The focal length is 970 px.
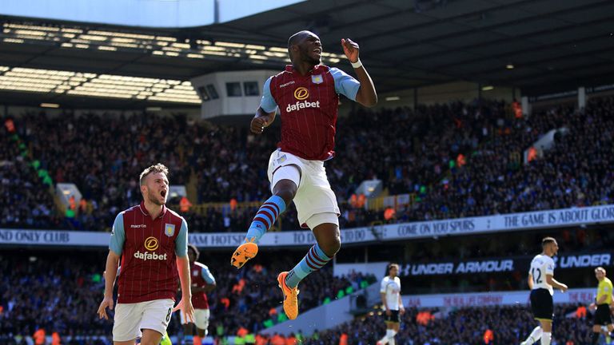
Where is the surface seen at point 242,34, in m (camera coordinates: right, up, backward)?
(-2.73, 5.85, -40.97)

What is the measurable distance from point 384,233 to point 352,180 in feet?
18.2

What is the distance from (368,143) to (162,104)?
13.1 metres

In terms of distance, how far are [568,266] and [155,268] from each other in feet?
93.4

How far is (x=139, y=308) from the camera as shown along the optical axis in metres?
9.73

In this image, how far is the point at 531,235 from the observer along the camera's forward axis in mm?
41031

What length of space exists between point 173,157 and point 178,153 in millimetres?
898

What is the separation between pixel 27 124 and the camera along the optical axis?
53.2m

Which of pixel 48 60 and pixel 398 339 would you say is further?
pixel 48 60

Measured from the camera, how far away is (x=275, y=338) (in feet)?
116

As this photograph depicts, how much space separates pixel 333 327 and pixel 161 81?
17067 millimetres

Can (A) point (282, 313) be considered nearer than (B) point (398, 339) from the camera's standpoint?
No

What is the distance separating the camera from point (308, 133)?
955 centimetres

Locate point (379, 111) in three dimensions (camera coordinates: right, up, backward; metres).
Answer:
(4.07, 3.44, -54.34)

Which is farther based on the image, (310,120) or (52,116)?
(52,116)

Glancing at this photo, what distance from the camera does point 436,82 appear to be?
169ft

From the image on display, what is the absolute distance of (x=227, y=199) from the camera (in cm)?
5006

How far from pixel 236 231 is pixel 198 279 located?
95.1ft

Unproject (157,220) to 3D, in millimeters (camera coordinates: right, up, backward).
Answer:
(-1502, -487, -9734)

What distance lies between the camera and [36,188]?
4812cm

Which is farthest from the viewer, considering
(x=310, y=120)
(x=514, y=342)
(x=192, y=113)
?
(x=192, y=113)

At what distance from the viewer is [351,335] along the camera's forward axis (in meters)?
36.1

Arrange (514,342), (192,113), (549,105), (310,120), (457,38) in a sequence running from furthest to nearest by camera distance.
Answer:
(192,113), (549,105), (457,38), (514,342), (310,120)
